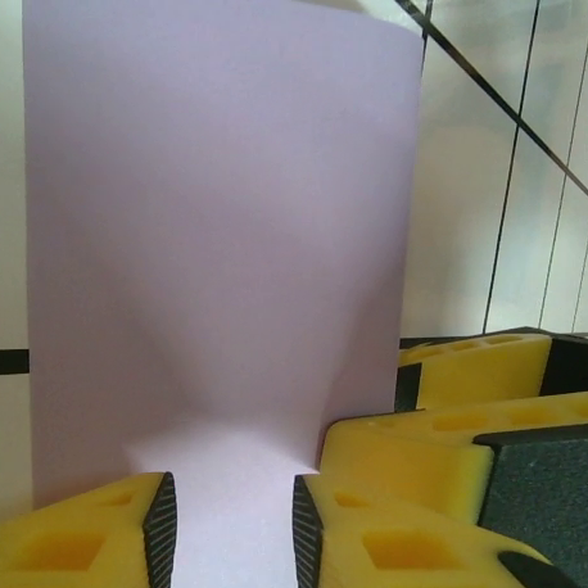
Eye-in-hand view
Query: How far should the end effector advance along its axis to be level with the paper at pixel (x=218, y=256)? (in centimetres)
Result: 3.2 centimetres.
